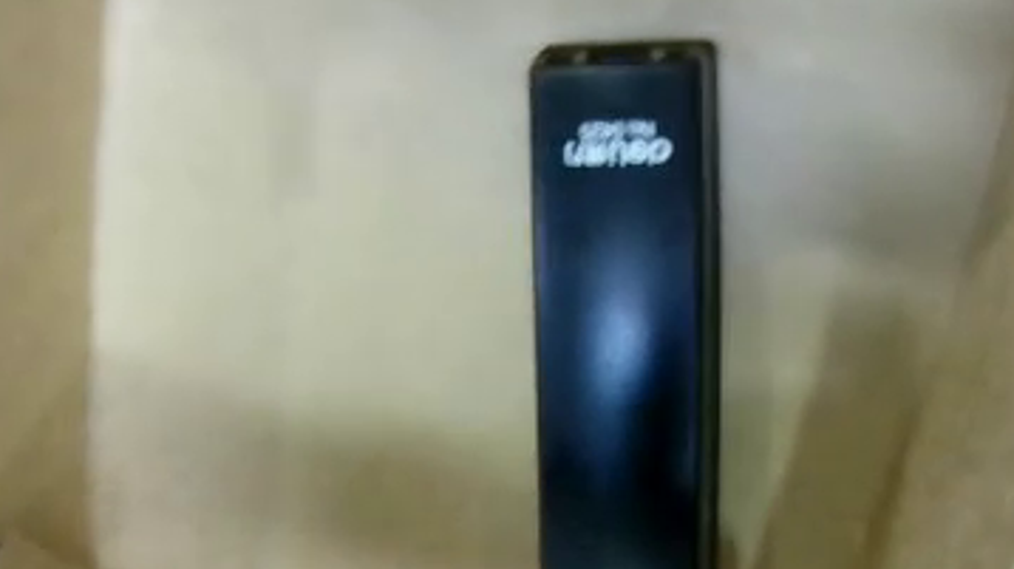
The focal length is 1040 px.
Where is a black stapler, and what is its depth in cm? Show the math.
Position in the image: (624, 406)
Edge pixels: (536, 378), (718, 375)
Size in pixels = √((718 - 536)² + (378 - 375)²) = 182 px
Real size ≈ 3.1 cm
Depth = focal length · real size / size in pixels = 1040 · 3.1 / 182 = 17.7 cm
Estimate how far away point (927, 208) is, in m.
0.18
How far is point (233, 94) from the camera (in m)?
0.20
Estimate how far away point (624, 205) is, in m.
0.16
